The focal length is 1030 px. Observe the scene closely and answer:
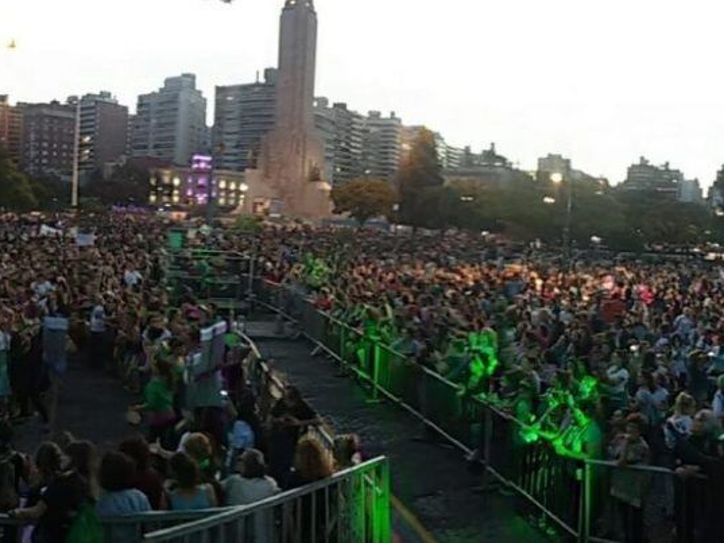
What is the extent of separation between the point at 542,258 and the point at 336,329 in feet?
142

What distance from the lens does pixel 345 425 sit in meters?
14.7

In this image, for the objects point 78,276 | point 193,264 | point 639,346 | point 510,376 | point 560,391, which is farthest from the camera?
point 193,264

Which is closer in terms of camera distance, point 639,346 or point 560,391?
point 560,391

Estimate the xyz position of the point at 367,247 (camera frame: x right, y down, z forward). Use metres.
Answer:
(0.31, -1.37, 57.76)

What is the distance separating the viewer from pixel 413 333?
16.1 metres

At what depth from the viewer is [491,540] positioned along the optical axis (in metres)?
9.47

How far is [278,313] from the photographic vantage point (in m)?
26.4

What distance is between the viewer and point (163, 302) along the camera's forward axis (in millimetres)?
18451

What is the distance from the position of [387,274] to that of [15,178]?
50.7 metres

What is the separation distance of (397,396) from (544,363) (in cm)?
232

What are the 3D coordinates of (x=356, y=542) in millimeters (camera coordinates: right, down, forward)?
(-38, 1947, 7369)

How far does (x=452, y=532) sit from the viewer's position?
972cm

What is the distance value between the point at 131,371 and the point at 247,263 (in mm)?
15934

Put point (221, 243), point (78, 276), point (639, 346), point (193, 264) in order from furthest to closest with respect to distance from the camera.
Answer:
point (221, 243) → point (193, 264) → point (78, 276) → point (639, 346)

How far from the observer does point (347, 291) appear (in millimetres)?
23012

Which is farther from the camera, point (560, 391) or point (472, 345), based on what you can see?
point (472, 345)

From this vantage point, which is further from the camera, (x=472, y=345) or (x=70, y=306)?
(x=70, y=306)

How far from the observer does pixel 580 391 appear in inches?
424

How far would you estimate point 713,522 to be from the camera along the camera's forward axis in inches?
307

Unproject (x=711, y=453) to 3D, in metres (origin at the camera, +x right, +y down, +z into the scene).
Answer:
(2.86, 1.49, 8.33)

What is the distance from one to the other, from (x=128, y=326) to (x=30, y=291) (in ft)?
12.3

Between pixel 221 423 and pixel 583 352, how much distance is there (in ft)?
26.7
